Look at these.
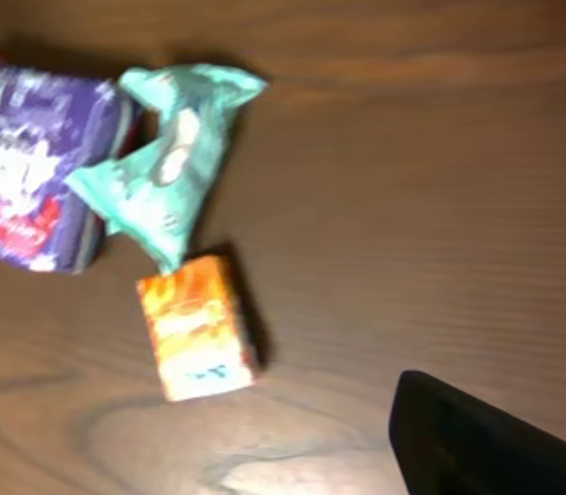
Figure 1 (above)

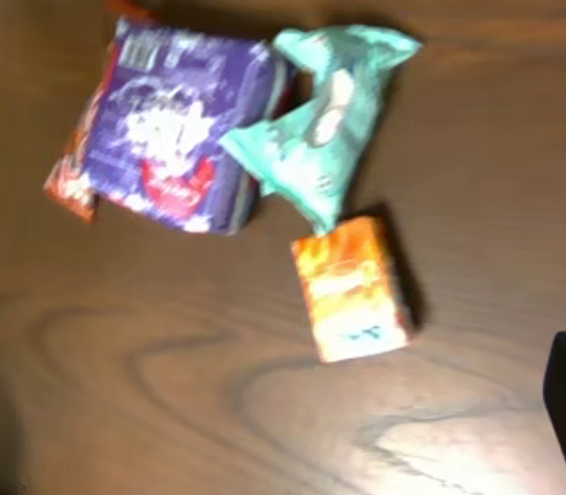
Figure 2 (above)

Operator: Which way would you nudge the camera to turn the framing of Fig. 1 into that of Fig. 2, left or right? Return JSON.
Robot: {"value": "left"}
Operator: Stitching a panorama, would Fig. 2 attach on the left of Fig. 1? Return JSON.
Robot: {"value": "yes"}
